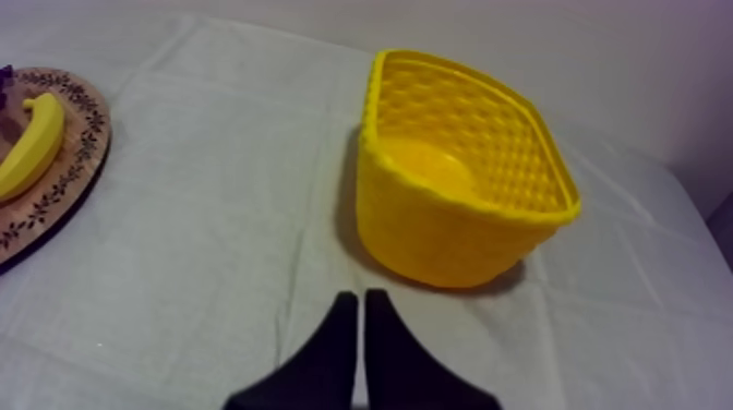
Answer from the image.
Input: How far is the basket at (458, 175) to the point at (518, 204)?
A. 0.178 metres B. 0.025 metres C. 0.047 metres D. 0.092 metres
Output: D.
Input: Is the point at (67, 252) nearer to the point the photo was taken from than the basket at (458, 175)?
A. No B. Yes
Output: B.
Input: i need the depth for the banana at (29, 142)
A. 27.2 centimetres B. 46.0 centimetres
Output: A.
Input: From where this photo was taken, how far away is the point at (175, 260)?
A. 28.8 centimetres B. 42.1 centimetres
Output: A.
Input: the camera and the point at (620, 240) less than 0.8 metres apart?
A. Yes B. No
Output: A.
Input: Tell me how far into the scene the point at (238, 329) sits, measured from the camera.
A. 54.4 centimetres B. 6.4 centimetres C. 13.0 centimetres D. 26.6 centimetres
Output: D.
